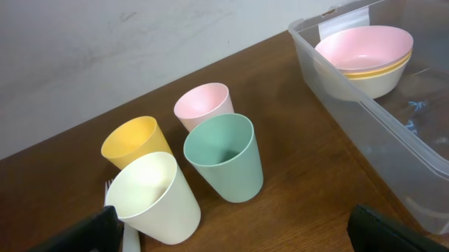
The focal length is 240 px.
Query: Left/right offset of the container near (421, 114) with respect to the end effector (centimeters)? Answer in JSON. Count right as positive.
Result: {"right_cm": 22.4}
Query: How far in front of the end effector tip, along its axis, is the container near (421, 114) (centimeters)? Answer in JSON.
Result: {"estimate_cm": 20.0}
